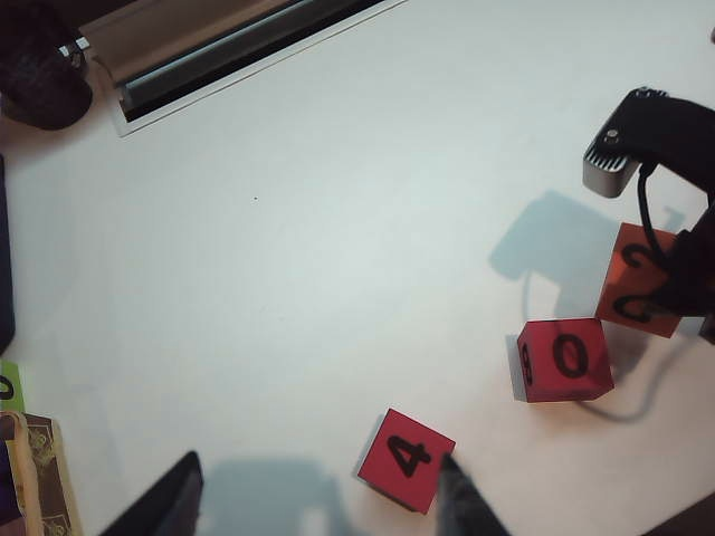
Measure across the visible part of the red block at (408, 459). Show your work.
Actual size ≈ 5.0 cm
Opposite edges: (390, 496), (425, 427)
Size in pixels = √((425 − 390)² + (496 − 427)²) = 77 px
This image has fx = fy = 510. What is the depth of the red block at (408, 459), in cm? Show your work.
Depth = focal length × actual size / size in pixels = 510 × 5.0 / 77 = 33.1 cm
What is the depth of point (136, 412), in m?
0.433
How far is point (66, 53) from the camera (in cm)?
57.5
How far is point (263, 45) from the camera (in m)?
0.587
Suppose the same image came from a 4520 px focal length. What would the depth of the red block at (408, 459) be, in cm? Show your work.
Depth = focal length × actual size / size in pixels = 4520 × 5.0 / 77 = 293.5 cm
